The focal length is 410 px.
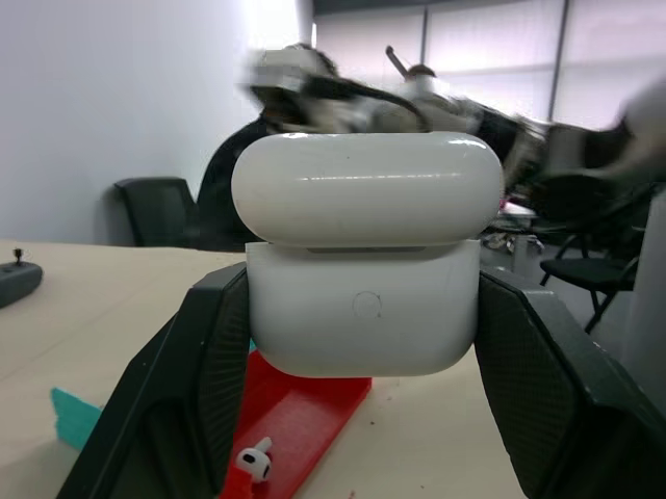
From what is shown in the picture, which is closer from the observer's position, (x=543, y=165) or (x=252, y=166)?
(x=252, y=166)

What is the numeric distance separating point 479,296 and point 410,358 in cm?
2.1

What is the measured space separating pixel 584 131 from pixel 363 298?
13.42 inches

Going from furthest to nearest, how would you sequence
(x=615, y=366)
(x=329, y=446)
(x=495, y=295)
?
(x=329, y=446)
(x=495, y=295)
(x=615, y=366)

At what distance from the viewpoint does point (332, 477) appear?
0.260m

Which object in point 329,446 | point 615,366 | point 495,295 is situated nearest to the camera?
point 615,366

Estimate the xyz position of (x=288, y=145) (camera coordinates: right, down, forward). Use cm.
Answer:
(-0.9, -2.2, 8.3)

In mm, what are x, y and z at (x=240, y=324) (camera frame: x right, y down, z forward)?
(-18, 15, 83)

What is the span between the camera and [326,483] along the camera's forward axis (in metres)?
0.254

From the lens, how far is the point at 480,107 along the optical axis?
31.9cm

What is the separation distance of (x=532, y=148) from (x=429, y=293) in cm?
30.6

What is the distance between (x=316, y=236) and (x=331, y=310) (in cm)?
1.6

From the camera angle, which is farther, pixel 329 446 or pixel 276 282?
pixel 329 446

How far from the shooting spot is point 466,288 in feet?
0.281

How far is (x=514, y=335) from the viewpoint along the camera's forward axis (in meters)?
0.074

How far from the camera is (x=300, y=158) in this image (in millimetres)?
81

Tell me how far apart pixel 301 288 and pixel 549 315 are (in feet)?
0.155

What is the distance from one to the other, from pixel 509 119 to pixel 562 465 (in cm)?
32.2

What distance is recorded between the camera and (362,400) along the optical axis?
0.334 m

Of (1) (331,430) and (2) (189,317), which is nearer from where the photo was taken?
(2) (189,317)

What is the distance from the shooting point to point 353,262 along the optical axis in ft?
0.284

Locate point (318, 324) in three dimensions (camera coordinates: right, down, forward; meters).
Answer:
(-0.003, 0.016, 0.087)

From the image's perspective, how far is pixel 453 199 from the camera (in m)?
0.078
